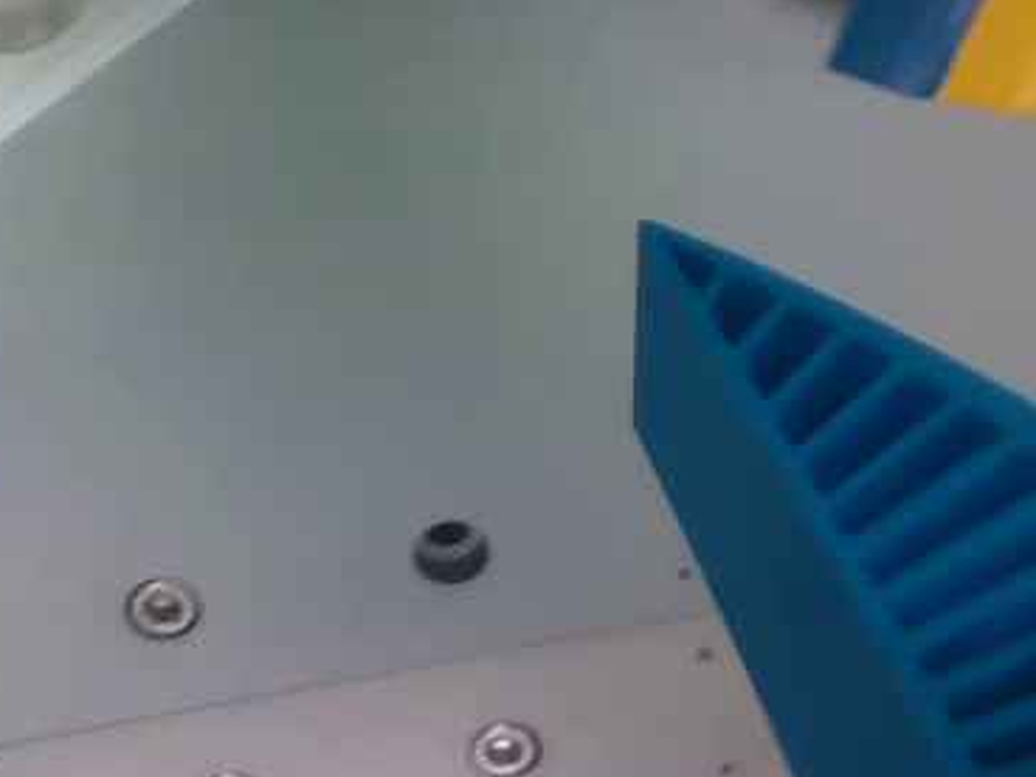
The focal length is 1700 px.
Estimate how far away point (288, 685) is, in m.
0.422
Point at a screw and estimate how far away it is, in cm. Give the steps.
Location: (508, 747)
Endpoints: (468, 750), (541, 750)
Apparent size = 541 − 468 = 73 px
Actual size ≈ 1.8 cm
Depth = focal length × actual size ÷ apparent size = 1700 × 1.8 ÷ 73 = 41.9 cm
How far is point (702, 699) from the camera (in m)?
0.422
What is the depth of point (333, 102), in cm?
36.0
